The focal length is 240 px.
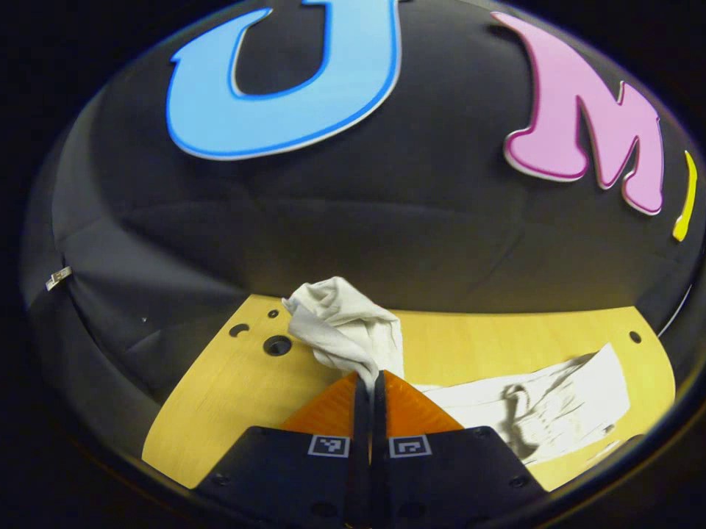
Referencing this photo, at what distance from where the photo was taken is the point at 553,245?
0.800 feet

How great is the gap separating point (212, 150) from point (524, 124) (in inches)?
13.77

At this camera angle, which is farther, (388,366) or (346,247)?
(346,247)

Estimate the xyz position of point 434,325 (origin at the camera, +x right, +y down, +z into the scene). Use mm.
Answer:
(159, 137, 427)

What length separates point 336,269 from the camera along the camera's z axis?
37.2 centimetres

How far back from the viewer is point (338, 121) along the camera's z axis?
7.47 inches

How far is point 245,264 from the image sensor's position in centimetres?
40.9

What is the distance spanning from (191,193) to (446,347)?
0.517m

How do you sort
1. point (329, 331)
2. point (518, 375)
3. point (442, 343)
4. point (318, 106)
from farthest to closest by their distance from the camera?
point (442, 343), point (518, 375), point (318, 106), point (329, 331)

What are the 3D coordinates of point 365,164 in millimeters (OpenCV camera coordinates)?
(12, -119, 225)

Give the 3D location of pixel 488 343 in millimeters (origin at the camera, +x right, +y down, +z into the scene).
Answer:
(253, 169, 367)

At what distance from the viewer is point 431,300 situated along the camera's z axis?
1.333 feet

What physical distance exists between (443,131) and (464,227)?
13.4cm

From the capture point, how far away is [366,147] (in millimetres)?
210

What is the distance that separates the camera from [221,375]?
32.4 cm

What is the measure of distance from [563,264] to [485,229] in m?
0.175

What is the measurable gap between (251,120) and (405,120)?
16.2cm

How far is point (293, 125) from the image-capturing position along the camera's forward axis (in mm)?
196

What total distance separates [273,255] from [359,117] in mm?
271

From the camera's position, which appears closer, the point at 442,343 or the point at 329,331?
the point at 329,331

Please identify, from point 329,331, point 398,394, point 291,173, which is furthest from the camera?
point 291,173

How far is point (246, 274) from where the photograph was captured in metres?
0.441
